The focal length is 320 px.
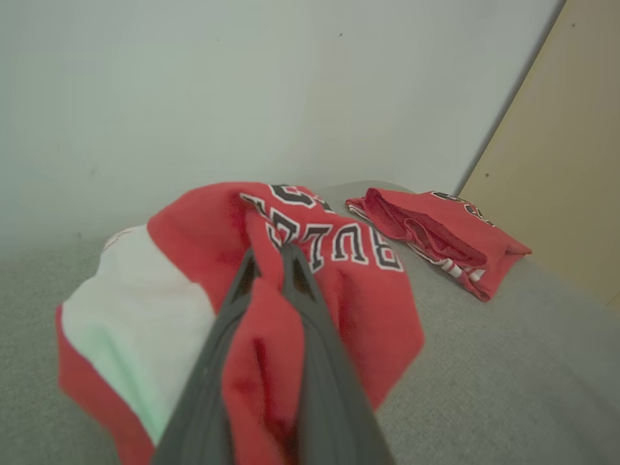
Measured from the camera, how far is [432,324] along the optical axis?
0.281 meters

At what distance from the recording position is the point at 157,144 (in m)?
0.396

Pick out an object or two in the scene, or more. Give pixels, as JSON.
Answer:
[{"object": "garment", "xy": [352, 297]}]

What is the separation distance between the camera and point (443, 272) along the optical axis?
1.175 feet

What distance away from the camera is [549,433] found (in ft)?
0.770

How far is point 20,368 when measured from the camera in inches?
5.77

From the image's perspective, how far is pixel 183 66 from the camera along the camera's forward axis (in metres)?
0.365

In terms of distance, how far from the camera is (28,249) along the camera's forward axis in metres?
0.352

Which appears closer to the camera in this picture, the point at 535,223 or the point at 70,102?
the point at 70,102

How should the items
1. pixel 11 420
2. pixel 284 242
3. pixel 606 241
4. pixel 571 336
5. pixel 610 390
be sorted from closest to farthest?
pixel 284 242 < pixel 11 420 < pixel 610 390 < pixel 571 336 < pixel 606 241

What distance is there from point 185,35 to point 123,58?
78 mm

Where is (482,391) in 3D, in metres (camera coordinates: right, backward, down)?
(0.122, -0.241, 0.114)

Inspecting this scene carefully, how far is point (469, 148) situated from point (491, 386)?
1.020 m

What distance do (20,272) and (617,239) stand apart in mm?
1299

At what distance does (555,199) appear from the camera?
1052mm

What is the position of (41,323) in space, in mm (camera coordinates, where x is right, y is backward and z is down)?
(-163, -171, 56)

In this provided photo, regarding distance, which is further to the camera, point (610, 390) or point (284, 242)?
point (610, 390)

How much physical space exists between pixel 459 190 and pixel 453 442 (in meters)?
1.205
